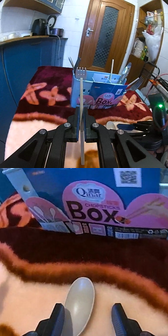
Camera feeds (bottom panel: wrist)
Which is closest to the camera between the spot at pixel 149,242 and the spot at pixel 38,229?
the spot at pixel 149,242
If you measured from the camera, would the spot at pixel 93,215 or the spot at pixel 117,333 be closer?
the spot at pixel 117,333
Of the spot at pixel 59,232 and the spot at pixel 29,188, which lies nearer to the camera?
the spot at pixel 29,188
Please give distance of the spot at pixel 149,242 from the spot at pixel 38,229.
15.4 centimeters
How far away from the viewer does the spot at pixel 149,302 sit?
11.3 centimeters
